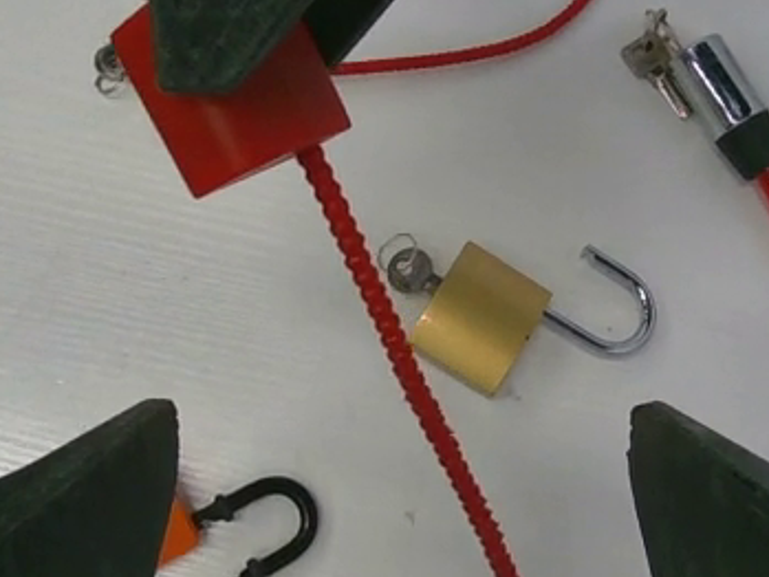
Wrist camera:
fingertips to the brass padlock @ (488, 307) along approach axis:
5.2 inches
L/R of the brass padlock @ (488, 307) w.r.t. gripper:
right
